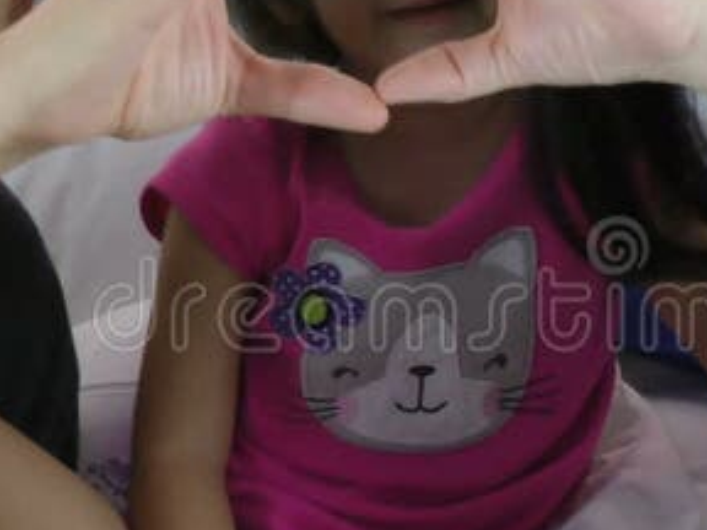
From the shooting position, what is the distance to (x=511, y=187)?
52.6 inches

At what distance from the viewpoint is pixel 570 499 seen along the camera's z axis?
1.36 m

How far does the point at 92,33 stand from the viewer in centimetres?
77

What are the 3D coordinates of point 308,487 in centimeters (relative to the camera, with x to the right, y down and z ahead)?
(-3, 15, 133)

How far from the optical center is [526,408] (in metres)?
1.33

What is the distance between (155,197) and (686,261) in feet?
1.33

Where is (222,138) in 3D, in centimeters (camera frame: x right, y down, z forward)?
(-9, -9, 137)

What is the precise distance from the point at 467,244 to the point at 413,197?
0.21 ft

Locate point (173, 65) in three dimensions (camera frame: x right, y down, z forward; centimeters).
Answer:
(-8, -9, 84)

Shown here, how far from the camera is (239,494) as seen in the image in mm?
1335

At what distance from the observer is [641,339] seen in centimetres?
163

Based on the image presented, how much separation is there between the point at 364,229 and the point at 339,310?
0.19 feet

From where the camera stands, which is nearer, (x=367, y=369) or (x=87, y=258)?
(x=367, y=369)

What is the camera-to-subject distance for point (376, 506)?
130cm

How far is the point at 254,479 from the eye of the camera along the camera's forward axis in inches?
52.7

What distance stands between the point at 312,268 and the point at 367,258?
0.12ft

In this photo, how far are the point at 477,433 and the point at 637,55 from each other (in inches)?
24.1

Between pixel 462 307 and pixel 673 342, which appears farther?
pixel 673 342

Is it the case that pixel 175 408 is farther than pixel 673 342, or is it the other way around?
pixel 673 342

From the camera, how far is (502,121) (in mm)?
1379

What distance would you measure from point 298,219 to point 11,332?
9.4 inches
